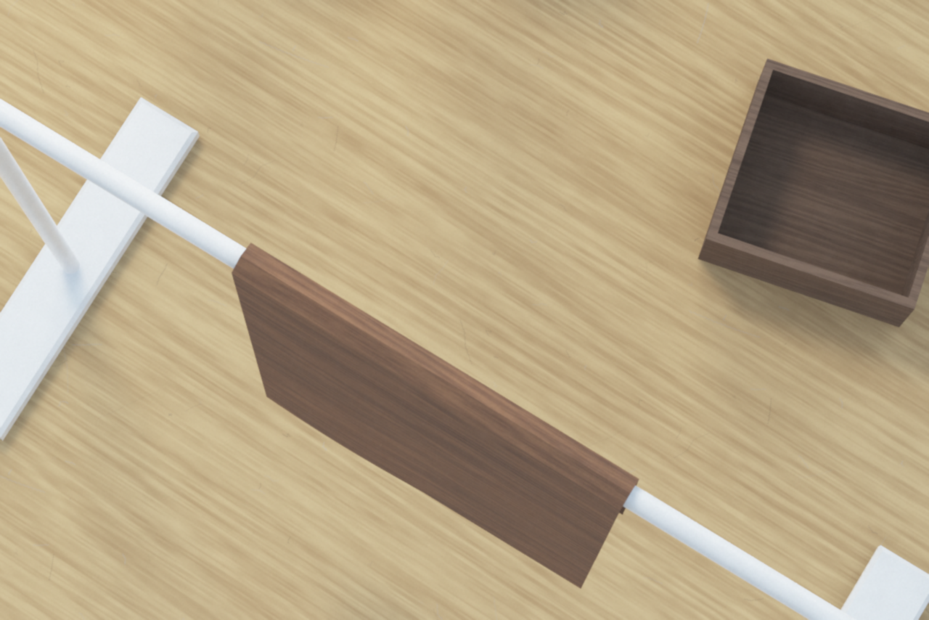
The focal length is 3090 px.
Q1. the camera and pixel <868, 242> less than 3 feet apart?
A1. No

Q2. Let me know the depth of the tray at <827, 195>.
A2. Approximately 4.5 feet

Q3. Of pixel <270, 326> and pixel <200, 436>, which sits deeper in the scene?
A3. Pixel <200, 436>

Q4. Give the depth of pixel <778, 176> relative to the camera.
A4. Approximately 4.5 feet

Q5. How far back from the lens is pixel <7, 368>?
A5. Approximately 4.4 feet

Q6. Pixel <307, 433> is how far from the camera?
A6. Approximately 4.4 feet

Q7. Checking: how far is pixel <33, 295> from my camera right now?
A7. Approximately 4.4 feet

